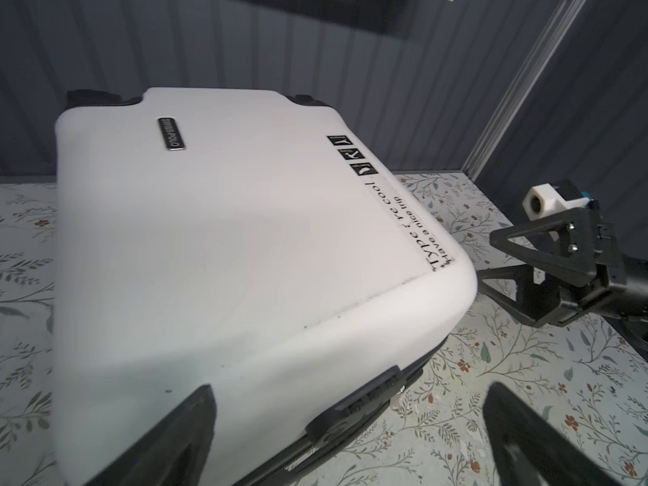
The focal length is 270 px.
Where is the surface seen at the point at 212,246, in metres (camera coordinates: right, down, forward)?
(-0.074, 0.002, 0.193)

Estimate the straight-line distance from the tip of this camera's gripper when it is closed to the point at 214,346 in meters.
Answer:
0.09

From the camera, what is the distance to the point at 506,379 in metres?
0.39

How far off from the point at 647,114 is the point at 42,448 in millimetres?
975

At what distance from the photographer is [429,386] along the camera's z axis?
366 mm

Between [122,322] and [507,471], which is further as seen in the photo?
[122,322]

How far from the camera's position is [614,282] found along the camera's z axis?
0.652 feet

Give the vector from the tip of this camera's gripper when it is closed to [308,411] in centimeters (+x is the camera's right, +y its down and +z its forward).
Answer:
(-1.8, 4.7, 7.7)

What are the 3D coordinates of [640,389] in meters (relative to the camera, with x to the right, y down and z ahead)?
(0.531, 0.230, 0.406)

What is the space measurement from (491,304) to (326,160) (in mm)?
407

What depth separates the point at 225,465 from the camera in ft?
0.51

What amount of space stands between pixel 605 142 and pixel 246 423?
785 millimetres

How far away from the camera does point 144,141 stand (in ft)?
0.83

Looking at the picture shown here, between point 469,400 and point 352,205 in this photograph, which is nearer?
point 352,205

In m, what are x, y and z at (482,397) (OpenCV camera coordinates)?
(0.226, 0.204, 0.366)

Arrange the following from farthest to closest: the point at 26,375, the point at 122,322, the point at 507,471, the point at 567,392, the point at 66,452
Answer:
the point at 567,392 > the point at 26,375 > the point at 122,322 > the point at 66,452 > the point at 507,471

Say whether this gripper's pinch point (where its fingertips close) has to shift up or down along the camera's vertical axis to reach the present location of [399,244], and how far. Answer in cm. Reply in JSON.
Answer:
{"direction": "up", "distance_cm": 4.9}

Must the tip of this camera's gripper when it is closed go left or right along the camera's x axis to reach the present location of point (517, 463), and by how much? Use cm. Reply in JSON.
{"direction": "right", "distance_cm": 4.8}

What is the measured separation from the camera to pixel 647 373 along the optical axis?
16.86 inches

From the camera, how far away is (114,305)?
158 mm

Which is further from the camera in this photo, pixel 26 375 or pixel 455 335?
pixel 455 335

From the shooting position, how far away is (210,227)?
20.4 centimetres

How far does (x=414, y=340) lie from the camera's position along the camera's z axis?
0.640ft

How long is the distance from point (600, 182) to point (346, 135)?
0.60 metres

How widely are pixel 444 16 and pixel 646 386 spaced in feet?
2.38

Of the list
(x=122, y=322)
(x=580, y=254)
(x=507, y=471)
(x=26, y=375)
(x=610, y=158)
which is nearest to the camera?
(x=507, y=471)

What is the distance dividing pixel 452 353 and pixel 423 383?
7.2 centimetres
